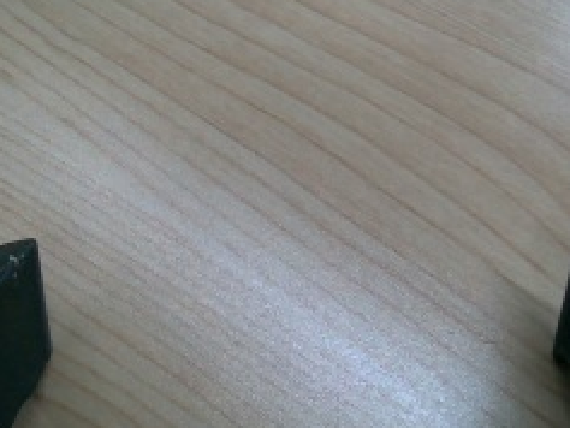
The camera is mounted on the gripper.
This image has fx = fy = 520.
Q: Depth to the spot at pixel 494,82, please. Measure in cm. Round it.
A: 13 cm
Q: How far is the spot at pixel 3,405 from me, looking through this camera (cm)? Round it.
A: 7 cm
Q: Depth estimate for the spot at pixel 66,323, please. Measure in cm. Round it.
A: 10 cm
Q: Work out how far the spot at pixel 215,159 is from the camera's viewpoint. Measure in cm. Round it.
A: 12 cm
Q: Where along the depth axis is the spot at pixel 222,167, counting from the camera (cm)? Round it.
A: 11 cm
Q: I need to know if the spot at pixel 150,171 is closer than 30 cm to the camera. Reply YES or NO.
A: YES
Q: 17 cm — is the spot at pixel 422,313 closer than that to the camera? Reply YES or NO.
A: YES
